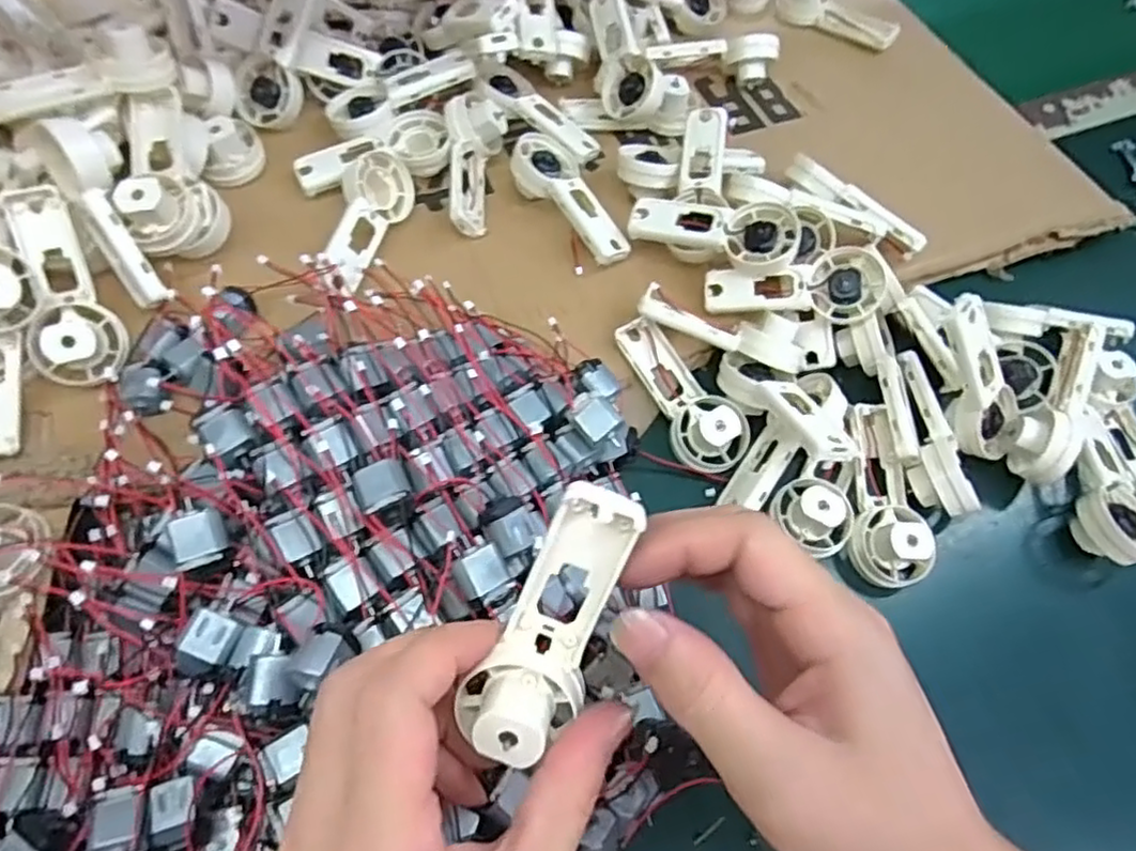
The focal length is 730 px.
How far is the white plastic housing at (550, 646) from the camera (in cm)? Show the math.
Opposite edges: (627, 498), (486, 759)
Physical size ≈ 8.9 cm
Size in the image = √((627 - 486)² + (759 - 498)²) = 297 px
Depth = focal length × physical size / size in the image = 730 × 8.9 / 297 = 21.9 cm
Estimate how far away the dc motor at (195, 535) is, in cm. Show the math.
Opposite edges: (164, 547), (226, 526)
Physical size ≈ 2.4 cm
Size in the image = √((226 - 164)² + (547 - 526)²) = 65 px
Depth = focal length × physical size / size in the image = 730 × 2.4 / 65 = 27.0 cm
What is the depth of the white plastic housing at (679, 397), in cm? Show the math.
Opposite edges: (642, 317), (724, 473)
Physical size ≈ 9.5 cm
Size in the image = √((724 - 642)² + (473 - 317)²) = 176 px
Depth = focal length × physical size / size in the image = 730 × 9.5 / 176 = 39.4 cm
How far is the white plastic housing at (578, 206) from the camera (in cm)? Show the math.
Opposite edges: (514, 145), (631, 251)
Physical size ≈ 9.3 cm
Size in the image = √((631 - 514)² + (251 - 145)²) = 158 px
Depth = focal length × physical size / size in the image = 730 × 9.3 / 158 = 43.0 cm
